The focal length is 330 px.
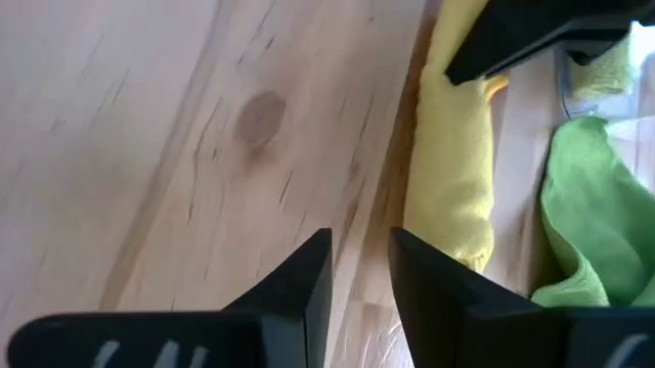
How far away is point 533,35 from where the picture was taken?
6.19 inches

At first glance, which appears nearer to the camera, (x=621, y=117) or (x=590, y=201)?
(x=590, y=201)

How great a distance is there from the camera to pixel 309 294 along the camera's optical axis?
0.208 feet

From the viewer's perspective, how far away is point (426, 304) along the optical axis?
0.244 feet

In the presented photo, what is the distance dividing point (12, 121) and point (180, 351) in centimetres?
10.5

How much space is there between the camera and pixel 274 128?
5.50 inches

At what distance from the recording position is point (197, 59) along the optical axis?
125 millimetres

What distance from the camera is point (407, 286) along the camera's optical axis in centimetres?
8.6

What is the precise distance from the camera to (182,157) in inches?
4.74

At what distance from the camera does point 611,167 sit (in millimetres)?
296

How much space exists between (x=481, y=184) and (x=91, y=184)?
0.160 m

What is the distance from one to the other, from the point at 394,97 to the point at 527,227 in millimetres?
141

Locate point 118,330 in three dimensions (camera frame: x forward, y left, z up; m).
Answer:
(0.035, 0.023, -0.016)

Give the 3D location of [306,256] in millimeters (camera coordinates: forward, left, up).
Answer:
(83, 6, -18)

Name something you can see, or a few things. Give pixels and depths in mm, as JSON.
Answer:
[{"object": "green towel", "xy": [593, 214], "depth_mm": 268}, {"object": "yellow towel", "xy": [456, 175], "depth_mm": 161}]

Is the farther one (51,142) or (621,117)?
(621,117)

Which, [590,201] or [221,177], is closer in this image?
[221,177]

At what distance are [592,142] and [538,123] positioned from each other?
76 millimetres
